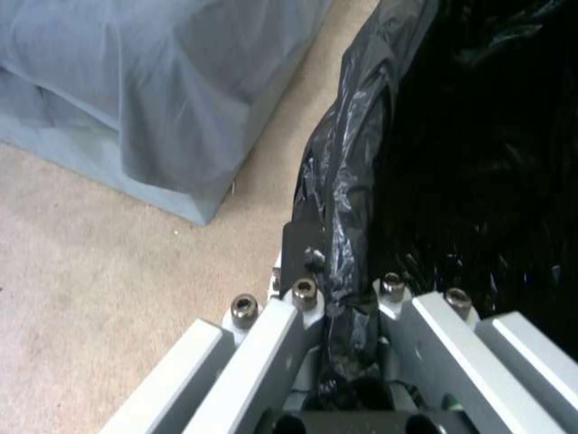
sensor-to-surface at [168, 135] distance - 38.5 centimeters
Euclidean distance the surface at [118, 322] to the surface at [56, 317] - 13.7 centimeters
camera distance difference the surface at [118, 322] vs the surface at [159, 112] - 13.2 centimeters
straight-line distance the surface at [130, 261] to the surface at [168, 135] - 26.2 centimeters
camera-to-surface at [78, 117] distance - 45.4 centimeters
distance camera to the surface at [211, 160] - 42.1 centimeters
